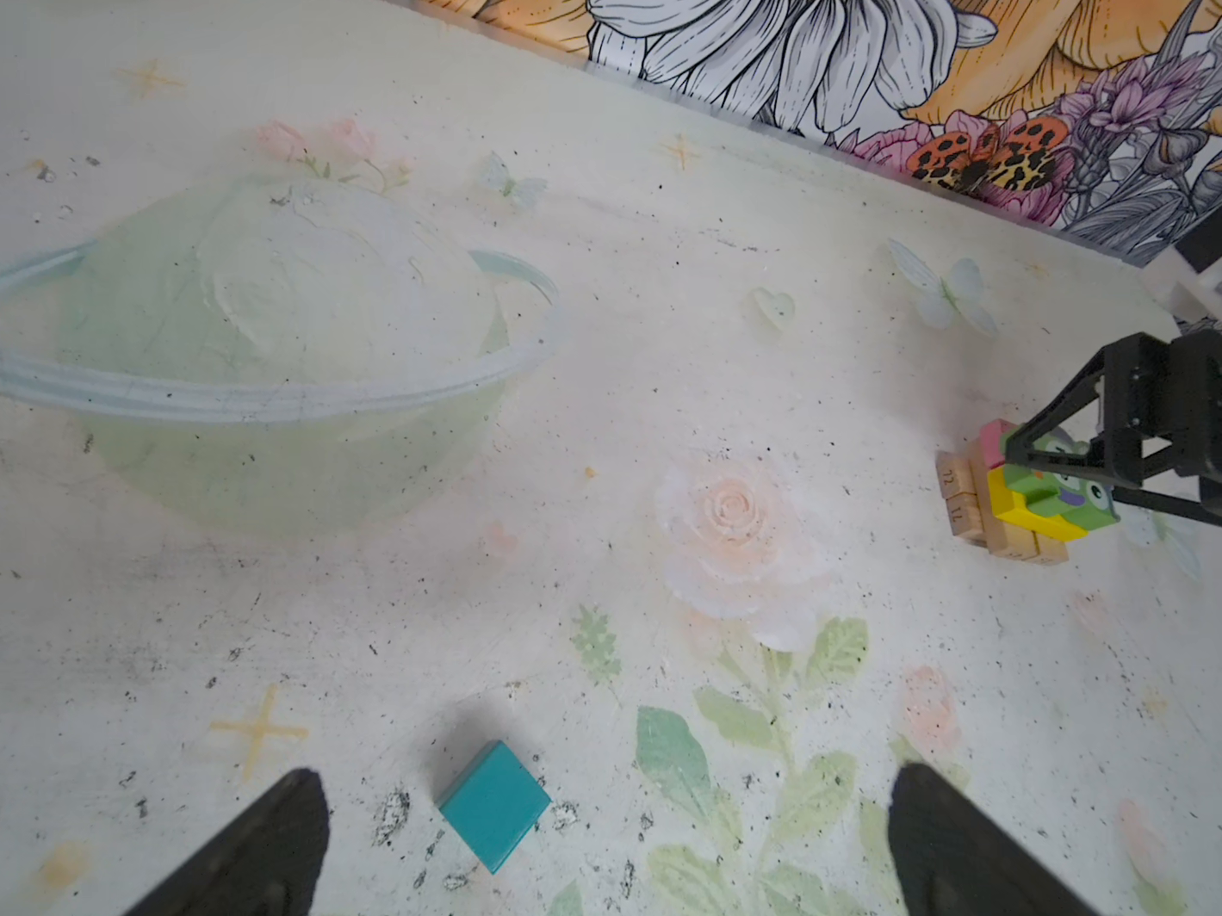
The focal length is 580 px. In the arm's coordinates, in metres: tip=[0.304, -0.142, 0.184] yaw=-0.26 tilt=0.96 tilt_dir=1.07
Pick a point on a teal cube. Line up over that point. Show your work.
Teal cube: pixel (492, 802)
Going straight down, the gripper lands at: (480, 794)
Offset right in the image ≈ 0.005 m
Offset up in the image ≈ -0.003 m
Image right, in the arm's axes = (cos(yaw), sin(yaw)) = (cos(-0.26), sin(-0.26)) = (0.966, -0.257)
Image up, in the arm's axes = (-sin(yaw), cos(yaw)) = (0.257, 0.966)
Move = offset right × image right + offset up × image up = 0.005 × (0.966, -0.257) + (-0.003) × (0.257, 0.966) = (0.004, -0.004) m
New position = tip + move = (0.304, -0.142) + (0.004, -0.004) = (0.308, -0.146) m
Distance to move = √(0.004² + (-0.004)²) = 0.006 m
Lined up before moving (within 0.02 m)? 0.006 < 0.02, so yes
